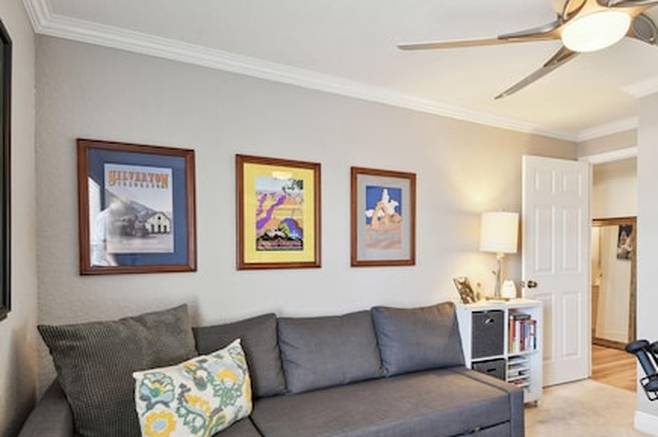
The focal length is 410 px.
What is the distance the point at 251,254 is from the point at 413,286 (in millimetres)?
1305

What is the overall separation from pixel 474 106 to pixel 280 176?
1.77m

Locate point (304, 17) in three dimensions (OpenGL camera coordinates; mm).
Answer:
(-105, 1017, -2274)

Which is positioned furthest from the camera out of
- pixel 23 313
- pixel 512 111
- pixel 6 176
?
pixel 512 111

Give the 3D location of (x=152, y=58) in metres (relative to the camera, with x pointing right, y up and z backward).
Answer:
(-0.99, 0.90, -2.62)

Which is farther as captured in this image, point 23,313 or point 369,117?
point 369,117

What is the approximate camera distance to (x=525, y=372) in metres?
3.17

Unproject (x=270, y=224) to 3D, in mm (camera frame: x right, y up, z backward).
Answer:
(-367, -54, -2782)

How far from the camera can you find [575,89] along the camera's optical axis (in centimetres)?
300

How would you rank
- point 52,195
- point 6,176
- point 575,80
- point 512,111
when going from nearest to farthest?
1. point 6,176
2. point 52,195
3. point 575,80
4. point 512,111

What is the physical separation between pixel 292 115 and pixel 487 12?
4.43ft

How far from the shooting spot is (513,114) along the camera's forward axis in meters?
3.58

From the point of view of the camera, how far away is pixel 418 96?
326 centimetres

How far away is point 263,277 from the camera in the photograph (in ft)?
9.02

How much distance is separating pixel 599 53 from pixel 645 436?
8.47 ft

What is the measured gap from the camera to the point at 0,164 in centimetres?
160

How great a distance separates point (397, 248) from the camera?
10.4ft

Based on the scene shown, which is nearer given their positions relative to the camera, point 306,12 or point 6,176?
point 6,176

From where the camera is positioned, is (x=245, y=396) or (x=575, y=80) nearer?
(x=245, y=396)

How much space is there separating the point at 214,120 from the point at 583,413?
3.43m

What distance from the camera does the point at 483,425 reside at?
2171 millimetres

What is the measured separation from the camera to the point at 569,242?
148 inches

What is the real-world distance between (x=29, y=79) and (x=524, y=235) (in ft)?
11.6
